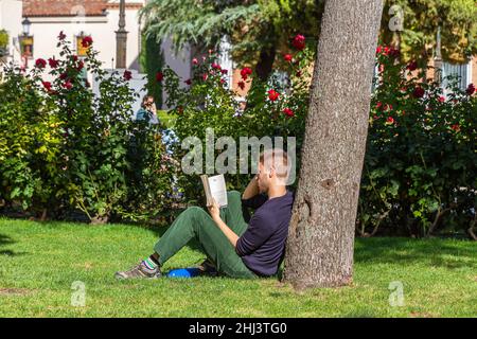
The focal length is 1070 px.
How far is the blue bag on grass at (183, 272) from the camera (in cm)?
835.9
